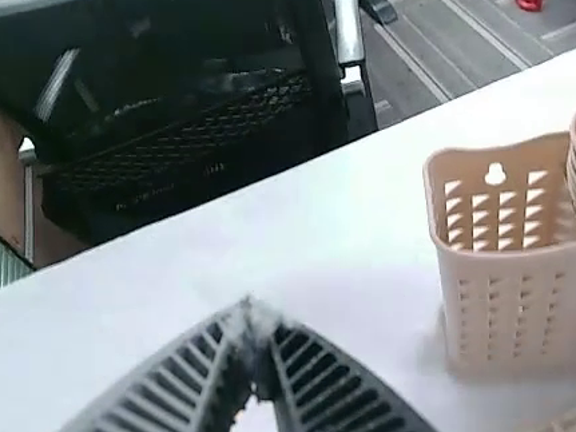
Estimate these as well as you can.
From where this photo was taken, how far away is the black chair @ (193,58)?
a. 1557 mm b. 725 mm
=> b
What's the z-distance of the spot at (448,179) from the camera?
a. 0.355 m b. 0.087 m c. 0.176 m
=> a
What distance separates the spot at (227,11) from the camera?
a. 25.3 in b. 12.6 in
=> a
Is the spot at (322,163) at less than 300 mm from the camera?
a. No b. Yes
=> a
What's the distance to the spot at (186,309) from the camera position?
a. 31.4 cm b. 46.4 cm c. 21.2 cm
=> b
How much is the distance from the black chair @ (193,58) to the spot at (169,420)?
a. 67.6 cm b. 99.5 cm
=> a
